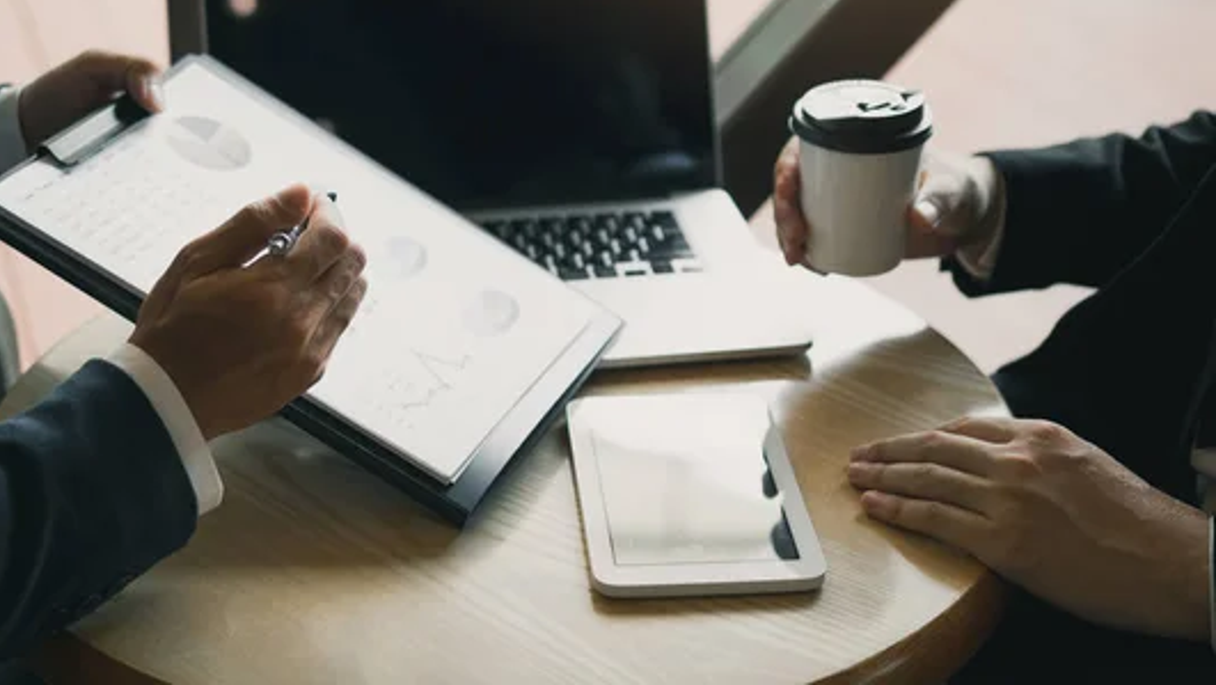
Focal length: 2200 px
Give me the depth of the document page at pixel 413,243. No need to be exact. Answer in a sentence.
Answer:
Its depth is about 1.21 m.
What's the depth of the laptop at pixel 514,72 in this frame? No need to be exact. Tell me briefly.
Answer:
Roughly 1.39 m.
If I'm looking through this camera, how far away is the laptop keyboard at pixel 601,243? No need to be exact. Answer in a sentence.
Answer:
The depth is 1.32 m.
